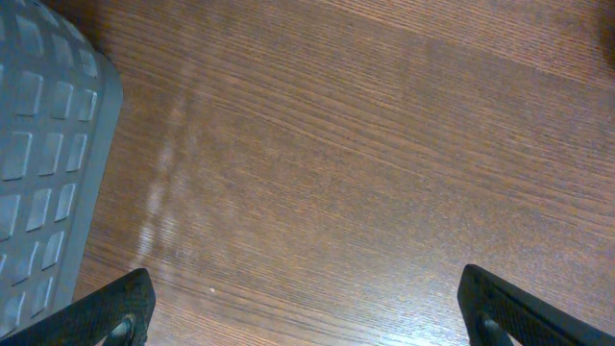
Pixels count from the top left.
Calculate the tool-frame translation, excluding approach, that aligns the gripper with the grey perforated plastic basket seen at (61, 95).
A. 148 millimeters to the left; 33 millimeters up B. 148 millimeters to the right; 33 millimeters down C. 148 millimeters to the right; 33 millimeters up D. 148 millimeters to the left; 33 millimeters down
A
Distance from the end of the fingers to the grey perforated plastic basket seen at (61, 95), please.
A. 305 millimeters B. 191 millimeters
B
